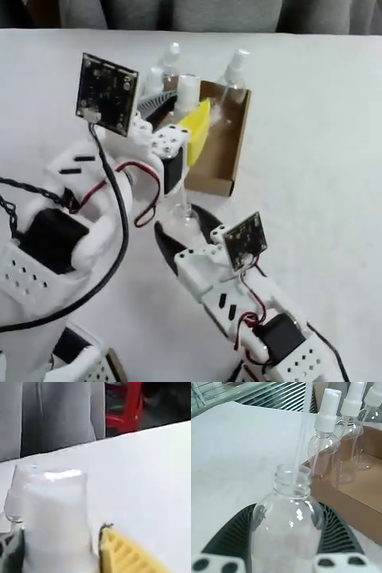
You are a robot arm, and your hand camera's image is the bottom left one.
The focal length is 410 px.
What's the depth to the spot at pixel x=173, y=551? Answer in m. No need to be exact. ~0.49 m
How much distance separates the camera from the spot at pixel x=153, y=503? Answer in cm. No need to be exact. ~54 cm
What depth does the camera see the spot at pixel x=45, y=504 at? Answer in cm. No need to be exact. ~12 cm
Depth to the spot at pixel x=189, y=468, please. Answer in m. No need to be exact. ~0.61 m
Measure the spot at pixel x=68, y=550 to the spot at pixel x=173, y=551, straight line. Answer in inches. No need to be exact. ~15 in
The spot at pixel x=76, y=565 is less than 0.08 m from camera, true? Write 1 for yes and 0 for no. 0
